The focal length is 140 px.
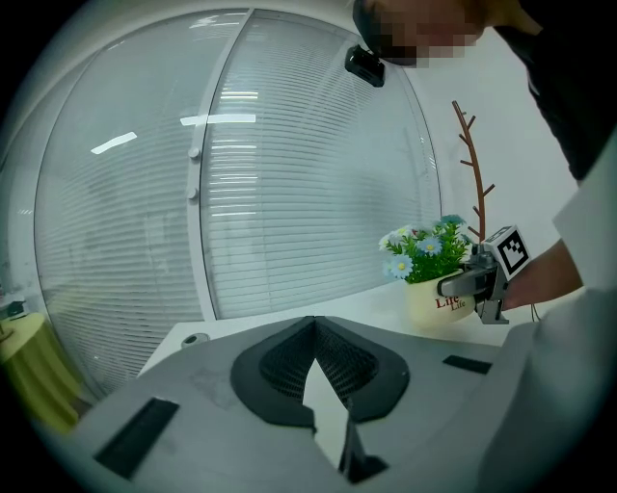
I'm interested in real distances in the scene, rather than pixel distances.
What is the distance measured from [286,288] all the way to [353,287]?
214mm

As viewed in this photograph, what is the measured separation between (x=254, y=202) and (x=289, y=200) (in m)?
0.082

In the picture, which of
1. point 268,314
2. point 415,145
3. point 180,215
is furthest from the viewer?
point 415,145

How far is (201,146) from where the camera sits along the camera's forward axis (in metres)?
0.246

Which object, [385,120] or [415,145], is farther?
[415,145]

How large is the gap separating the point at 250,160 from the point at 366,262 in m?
0.434

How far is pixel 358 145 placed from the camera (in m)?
0.375

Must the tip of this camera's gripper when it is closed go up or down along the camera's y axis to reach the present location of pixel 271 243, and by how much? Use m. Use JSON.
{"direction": "up", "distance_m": 0.061}

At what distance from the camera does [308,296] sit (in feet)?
1.307

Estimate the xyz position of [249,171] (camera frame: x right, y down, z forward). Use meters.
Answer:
(-0.138, -0.170, 0.298)

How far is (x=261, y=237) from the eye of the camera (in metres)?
0.332

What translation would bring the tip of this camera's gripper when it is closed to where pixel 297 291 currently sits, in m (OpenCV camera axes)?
(-0.041, 0.070, 0.274)

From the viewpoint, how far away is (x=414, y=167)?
1.531ft

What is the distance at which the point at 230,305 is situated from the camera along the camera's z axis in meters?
0.331

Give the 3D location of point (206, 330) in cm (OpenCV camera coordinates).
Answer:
(-24.9, 20.6, 28.1)

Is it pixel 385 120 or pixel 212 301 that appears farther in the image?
pixel 385 120

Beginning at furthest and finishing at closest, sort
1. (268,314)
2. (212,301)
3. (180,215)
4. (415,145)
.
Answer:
(415,145) → (268,314) → (212,301) → (180,215)

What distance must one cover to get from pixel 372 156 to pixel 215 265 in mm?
541

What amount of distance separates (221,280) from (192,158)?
29.3cm

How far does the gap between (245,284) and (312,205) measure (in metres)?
0.260

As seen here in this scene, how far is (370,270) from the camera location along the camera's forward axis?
458mm

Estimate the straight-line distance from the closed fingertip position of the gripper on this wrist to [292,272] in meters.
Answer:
0.266

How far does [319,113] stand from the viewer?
1.059 ft

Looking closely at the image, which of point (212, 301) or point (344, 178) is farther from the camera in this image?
point (344, 178)

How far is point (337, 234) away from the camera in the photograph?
0.396 meters

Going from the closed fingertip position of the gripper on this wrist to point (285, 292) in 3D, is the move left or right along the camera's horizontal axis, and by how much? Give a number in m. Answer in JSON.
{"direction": "left", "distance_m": 0.071}

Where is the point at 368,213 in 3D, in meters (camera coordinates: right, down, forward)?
(0.181, -0.101, 0.420)
